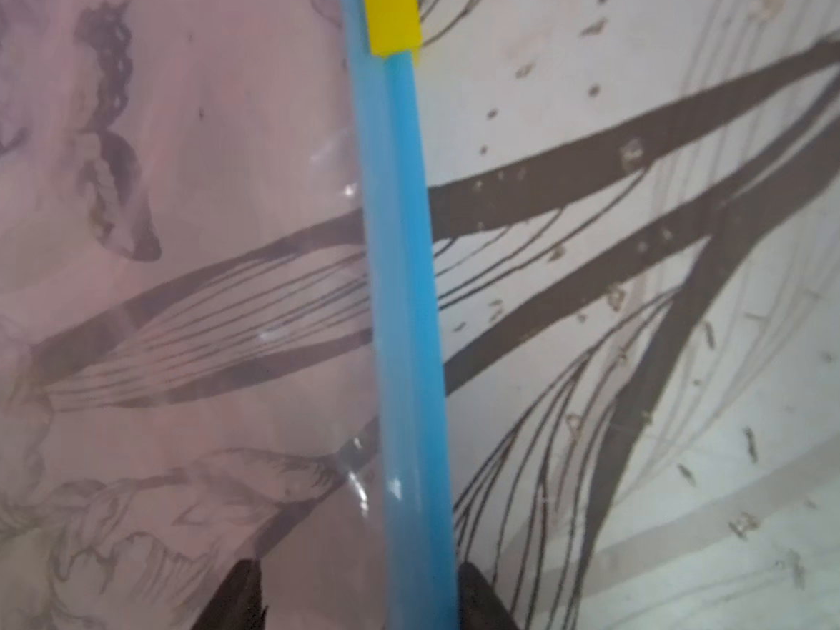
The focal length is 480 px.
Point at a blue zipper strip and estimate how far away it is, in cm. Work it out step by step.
Pixel: (417, 510)
Opposite edges: (373, 328), (438, 323)
Apparent span = sqrt((438 - 373)**2 + (328 - 323)**2) = 65 px
Actual span ~ 1.3 cm
Distance from the camera = focal length * actual span / apparent span = 480 * 1.3 / 65 = 9.6 cm
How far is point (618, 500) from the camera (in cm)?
8.6
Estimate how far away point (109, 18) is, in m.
0.12
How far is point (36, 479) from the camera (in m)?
0.13
